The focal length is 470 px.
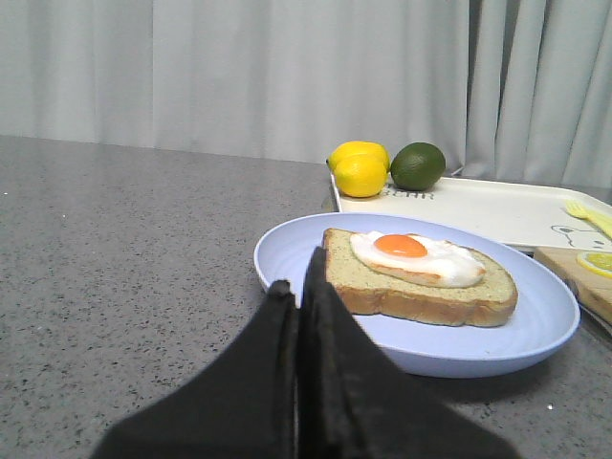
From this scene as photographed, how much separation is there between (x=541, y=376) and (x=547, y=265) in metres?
0.169

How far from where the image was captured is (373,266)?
1.120ft

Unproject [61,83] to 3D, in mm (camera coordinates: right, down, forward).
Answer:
(-384, -195, 741)

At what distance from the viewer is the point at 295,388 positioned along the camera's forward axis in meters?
0.091

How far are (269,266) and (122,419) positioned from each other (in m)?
0.153

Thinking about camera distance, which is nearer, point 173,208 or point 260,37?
point 173,208

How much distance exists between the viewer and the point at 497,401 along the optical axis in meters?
0.261

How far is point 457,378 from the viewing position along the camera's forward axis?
254 mm

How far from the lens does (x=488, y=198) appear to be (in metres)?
0.669

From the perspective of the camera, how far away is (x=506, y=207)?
24.97 inches

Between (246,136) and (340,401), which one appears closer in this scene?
(340,401)

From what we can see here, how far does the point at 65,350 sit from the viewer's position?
0.266 meters

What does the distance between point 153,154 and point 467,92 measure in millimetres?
510

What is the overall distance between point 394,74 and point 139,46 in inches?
15.76

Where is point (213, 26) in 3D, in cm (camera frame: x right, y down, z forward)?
(-14.2, -27.8, 72.0)

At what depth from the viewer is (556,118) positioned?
0.789 metres

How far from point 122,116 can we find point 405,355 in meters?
0.661

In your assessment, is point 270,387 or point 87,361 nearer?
point 270,387

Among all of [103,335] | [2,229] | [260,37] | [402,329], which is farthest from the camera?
[260,37]

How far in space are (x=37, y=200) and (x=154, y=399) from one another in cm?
34.6

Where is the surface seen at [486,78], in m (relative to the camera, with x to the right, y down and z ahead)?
(0.288, -0.208, 0.759)

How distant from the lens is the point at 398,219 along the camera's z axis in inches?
17.77

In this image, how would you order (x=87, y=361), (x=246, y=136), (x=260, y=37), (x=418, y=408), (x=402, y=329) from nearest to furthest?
(x=418, y=408)
(x=87, y=361)
(x=402, y=329)
(x=260, y=37)
(x=246, y=136)
